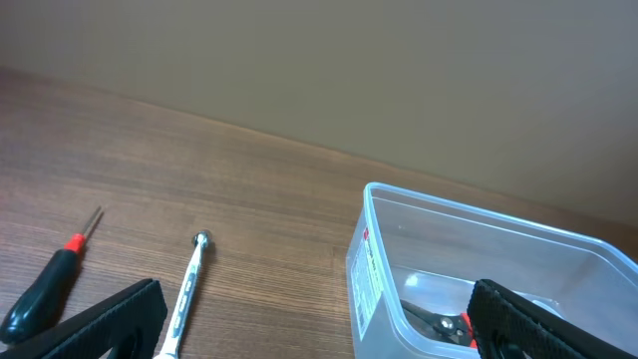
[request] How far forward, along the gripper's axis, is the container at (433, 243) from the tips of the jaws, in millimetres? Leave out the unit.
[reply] 232
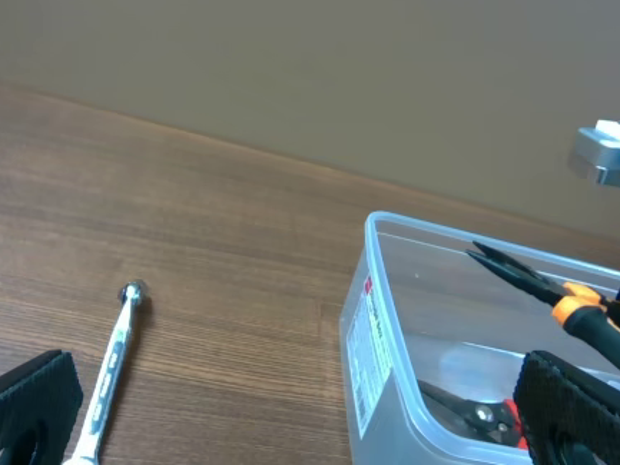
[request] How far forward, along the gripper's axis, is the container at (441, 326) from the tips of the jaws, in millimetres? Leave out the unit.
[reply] 232
